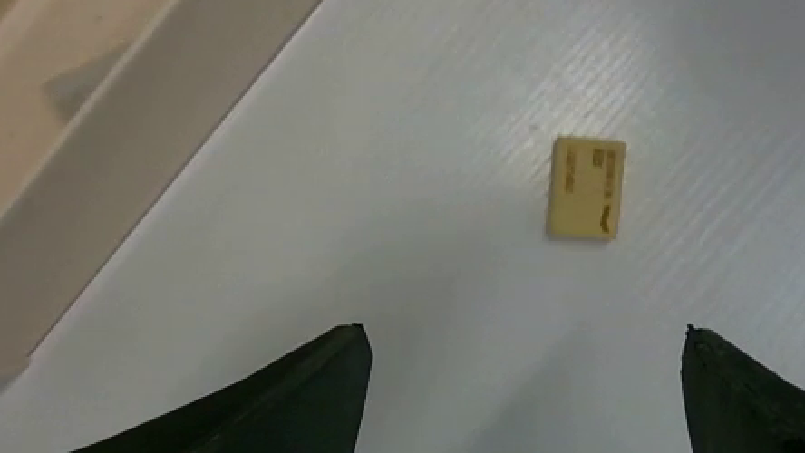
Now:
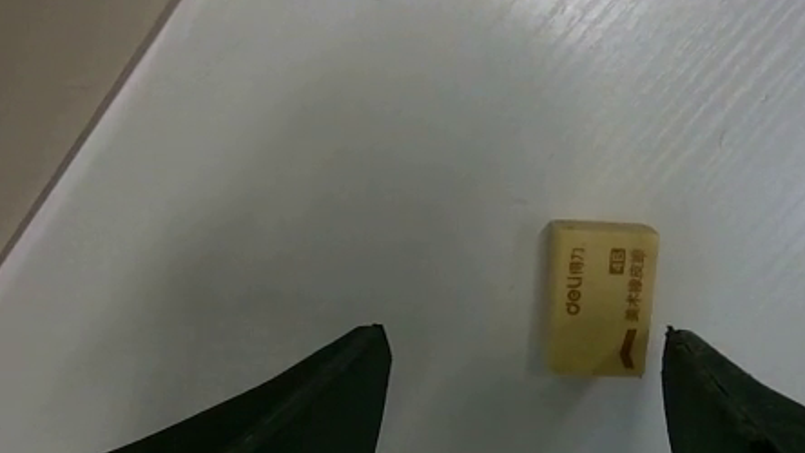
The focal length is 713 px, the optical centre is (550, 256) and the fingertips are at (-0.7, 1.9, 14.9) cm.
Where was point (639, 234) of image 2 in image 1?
[611, 143]
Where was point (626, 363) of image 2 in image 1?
[604, 229]
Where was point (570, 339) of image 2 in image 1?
[565, 211]
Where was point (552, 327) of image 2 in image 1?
[554, 204]
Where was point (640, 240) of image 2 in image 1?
[613, 145]
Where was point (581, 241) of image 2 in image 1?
[574, 144]
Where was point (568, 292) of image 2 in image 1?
[566, 178]
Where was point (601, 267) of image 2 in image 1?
[587, 161]
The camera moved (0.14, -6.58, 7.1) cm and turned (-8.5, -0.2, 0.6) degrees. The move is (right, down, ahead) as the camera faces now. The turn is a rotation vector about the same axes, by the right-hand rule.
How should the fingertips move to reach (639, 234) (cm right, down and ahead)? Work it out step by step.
In image 1: (611, 143)
Lens distortion: small
Corrected for the turn = (611, 143) rotated by (8.5, 0.2, -0.6) degrees = (614, 30)
Parallax in y = 30 - 234 = -204 px
Pixels from centre = 30 - 256 = -226 px
Depth = (focal length · move down - pixels from centre · move ahead) / parallax = (713 · (-6.58) - (-226) · 7.1) / (-204) = (-4691.54 - (-1604.6)) / (-204) = -3086.94 / (-204) = 15.1 cm
Right of the camera = (x - centre x) · depth / focal length = (639 - 550) · 15.1 / 713 = 1.9 cm
Down from the camera = (y - centre y) · depth / focal length = (234 - 256) · 15.1 / 713 = -0.5 cm
From the fingertips = (right, down, depth) - fingertips = (1.9, -0.5, 15.1) - (-0.7, 1.9, 14.9) = (2.6, -2.4, 0.2) cm
If I closed now, would that point be between the fingertips? no
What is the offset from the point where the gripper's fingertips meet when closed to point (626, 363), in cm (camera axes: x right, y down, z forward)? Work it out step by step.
In image 1: (604, 229)
Lens distortion: small
Corrected for the turn = (604, 229) rotated by (8.5, 0.2, -0.6) degrees = (607, 121)
Parallax in y = 121 - 363 = -242 px
Pixels from centre = 121 - 256 = -135 px
Depth = (focal length · move down - pixels from centre · move ahead) / parallax = (713 · (-6.58) - (-135) · 7.1) / (-242) = (-4691.54 - (-958.5)) / (-242) = -3733.04 / (-242) = 15.4 cm
Right of the camera = (x - centre x) · depth / focal length = (626 - 550) · 15.4 / 713 = 1.6 cm
Down from the camera = (y - centre y) · depth / focal length = (363 - 256) · 15.4 / 713 = 2.3 cm
From the fingertips = (right, down, depth) - fingertips = (1.6, 2.3, 15.4) - (-0.7, 1.9, 14.9) = (2.3, 0.4, 0.5) cm
If I closed now, would that point be between the fingertips? maybe
